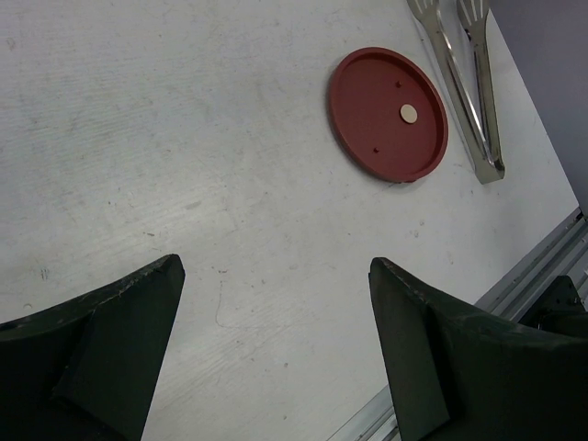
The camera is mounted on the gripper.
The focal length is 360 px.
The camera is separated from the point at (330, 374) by 29.3 cm.
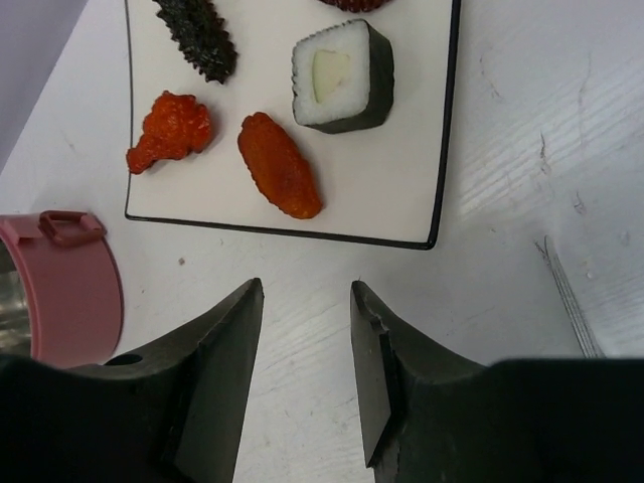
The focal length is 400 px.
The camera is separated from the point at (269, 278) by 24.5 cm.
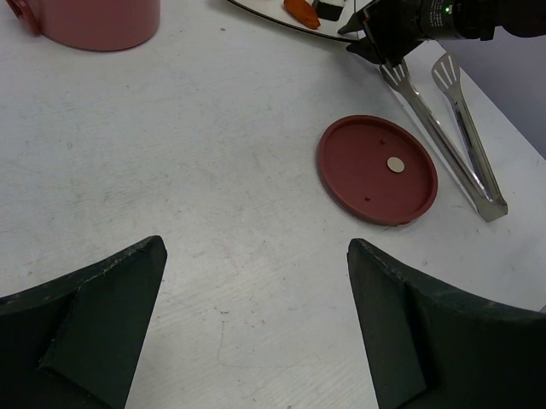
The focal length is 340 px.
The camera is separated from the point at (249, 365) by 26.0 cm.
